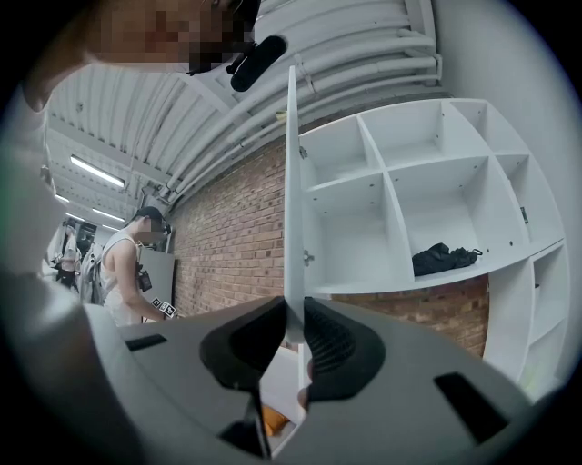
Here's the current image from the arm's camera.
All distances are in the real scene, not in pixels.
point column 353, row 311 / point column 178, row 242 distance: 256 centimetres
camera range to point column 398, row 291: 47 centimetres
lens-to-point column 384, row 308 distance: 48 centimetres
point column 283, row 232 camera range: 85 centimetres
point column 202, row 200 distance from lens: 167 centimetres
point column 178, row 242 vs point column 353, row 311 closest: point column 353, row 311
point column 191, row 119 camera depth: 113 centimetres
